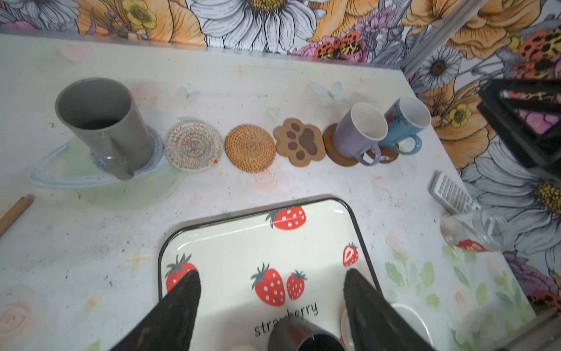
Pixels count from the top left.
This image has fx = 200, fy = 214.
Query: Now determine: the point at (423, 168) or the grey-blue coaster at (157, 152), which is farther from the camera?
Result: point at (423, 168)
Query: Now determine: the calculator at (450, 195) or the grey cup at (102, 121), which is farther from the camera?
Result: calculator
Query: Now determine: the beaded at (194, 147) or the point at (265, 312), which is farther from the camera?
Result: beaded at (194, 147)
Query: Now determine: the point at (122, 36) or the point at (363, 77), which is farther from the camera?
Result: point at (363, 77)
Query: Now determine: the point at (466, 155) or the point at (498, 229), which is farther from the camera?
Result: point at (466, 155)
Query: Estimate how far from the lens the point at (507, 188) is. [mm] Just the number.
Result: 553
Query: If you measured straight from the grey-blue coaster at (157, 152) to the grey cup at (102, 121) with a ruler, what would you get (mm)? Just the number.
Result: 87
